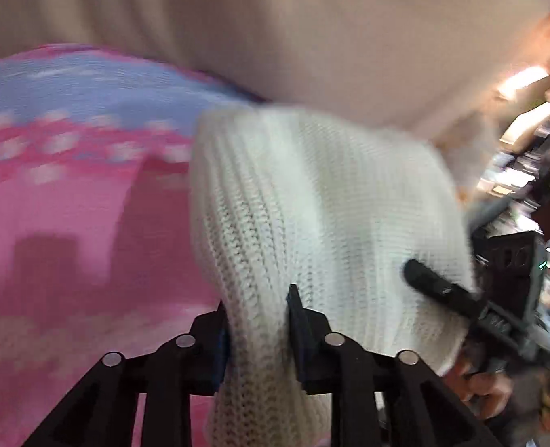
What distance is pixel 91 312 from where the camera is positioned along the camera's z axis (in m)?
0.205

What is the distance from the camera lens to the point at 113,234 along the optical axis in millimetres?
260

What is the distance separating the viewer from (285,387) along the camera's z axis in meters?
0.085

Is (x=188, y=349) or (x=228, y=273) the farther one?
(x=228, y=273)

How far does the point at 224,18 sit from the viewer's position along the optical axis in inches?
12.69

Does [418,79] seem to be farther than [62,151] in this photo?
Yes

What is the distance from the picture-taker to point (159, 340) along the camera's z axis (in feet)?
0.792

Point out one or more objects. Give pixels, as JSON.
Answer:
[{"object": "cream-white knit garment", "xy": [312, 217]}, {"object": "pink flowered bed cover", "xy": [38, 249]}]

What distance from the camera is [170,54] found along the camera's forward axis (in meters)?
0.418

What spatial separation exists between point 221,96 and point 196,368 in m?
0.569

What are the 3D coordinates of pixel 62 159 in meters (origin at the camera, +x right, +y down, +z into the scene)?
(-0.292, -0.092, 0.242)

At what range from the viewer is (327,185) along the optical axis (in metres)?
0.159

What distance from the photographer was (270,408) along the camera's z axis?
8.2 cm

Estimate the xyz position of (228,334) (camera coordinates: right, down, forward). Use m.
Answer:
(-0.018, 0.043, 0.090)

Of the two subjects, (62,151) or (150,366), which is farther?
(62,151)

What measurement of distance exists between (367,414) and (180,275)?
290 millimetres

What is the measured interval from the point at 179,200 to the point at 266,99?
1.199 ft

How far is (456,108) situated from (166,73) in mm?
822
